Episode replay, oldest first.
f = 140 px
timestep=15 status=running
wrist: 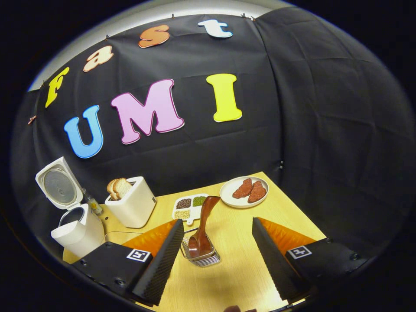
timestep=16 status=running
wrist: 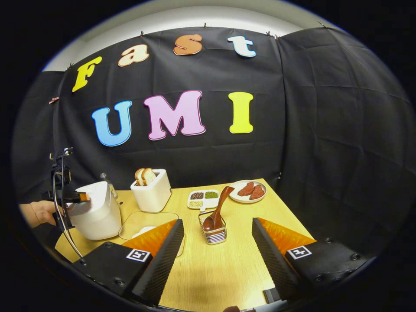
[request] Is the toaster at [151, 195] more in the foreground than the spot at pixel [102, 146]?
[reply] Yes.
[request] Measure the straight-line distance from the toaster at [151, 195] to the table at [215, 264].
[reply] 41.3 cm.
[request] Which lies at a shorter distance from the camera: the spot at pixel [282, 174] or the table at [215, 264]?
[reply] The table at [215, 264].
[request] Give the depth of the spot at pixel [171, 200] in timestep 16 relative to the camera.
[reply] 68.4 cm.
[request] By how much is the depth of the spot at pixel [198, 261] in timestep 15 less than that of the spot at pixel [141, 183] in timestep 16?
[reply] 34.6 cm.
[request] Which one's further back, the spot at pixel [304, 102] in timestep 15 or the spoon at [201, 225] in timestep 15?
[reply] The spot at pixel [304, 102] in timestep 15.
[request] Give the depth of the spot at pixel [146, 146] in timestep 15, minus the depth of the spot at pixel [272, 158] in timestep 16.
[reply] -23.1 cm.
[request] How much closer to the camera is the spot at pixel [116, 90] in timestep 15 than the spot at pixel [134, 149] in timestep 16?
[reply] 27.1 cm.
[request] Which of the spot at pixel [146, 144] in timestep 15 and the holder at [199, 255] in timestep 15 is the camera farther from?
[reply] The spot at pixel [146, 144] in timestep 15.
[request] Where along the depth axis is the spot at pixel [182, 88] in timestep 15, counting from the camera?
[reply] 61.3 cm.
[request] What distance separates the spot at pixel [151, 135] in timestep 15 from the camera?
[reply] 66.6 cm.
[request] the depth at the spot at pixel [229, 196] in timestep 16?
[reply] 66.8 cm.
